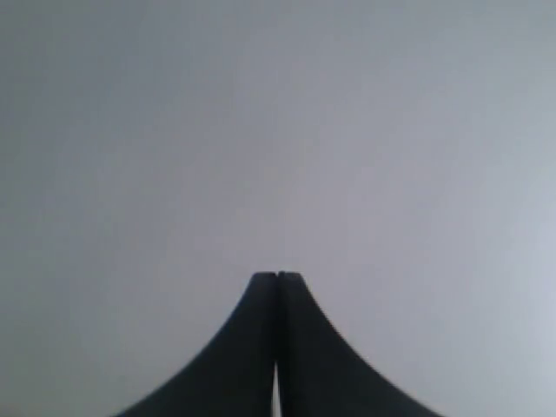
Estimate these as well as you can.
quick q: the surface at (x=89, y=193) under 20 cm from the cam?
(a) No
(b) Yes
Answer: a
Estimate depth: the surface at (x=268, y=97).
(a) 52 cm
(b) 13 cm
(c) 26 cm
Answer: a
Estimate depth: the surface at (x=426, y=70).
(a) 14 cm
(b) 99 cm
(c) 27 cm
(d) 52 cm
Answer: d
Which is closer to where the photo was taken from, the surface at (x=533, y=341) or the surface at (x=149, y=390)?
(a) the surface at (x=149, y=390)
(b) the surface at (x=533, y=341)
Answer: b
I'd like the distance from the camera to the surface at (x=506, y=360).
(a) 53 cm
(b) 181 cm
(c) 80 cm
(d) 120 cm
Answer: a
How far away does the surface at (x=305, y=153) sit from the point where this was shot?
(a) 52 cm
(b) 28 cm
Answer: a
